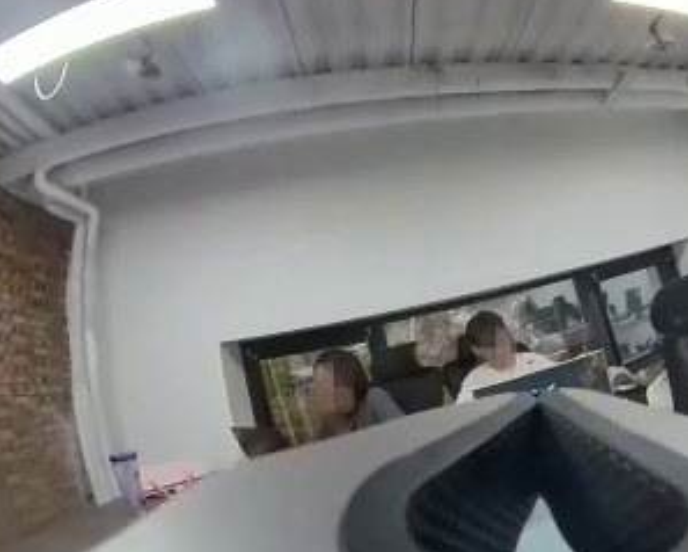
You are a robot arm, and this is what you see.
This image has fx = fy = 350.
the spot at [249, 163] camera range = 2.47 metres
range to the spot at [198, 140] = 2.05 metres
depth reading for the spot at [200, 318] = 2.37 metres
which farther the spot at [501, 358] vs the spot at [262, 342] = the spot at [262, 342]
3D dist the spot at [262, 342] to the spot at [249, 163] = 1.18 metres
estimated depth of the spot at [357, 216] = 2.28 metres
the spot at [357, 119] camera range = 1.87 metres
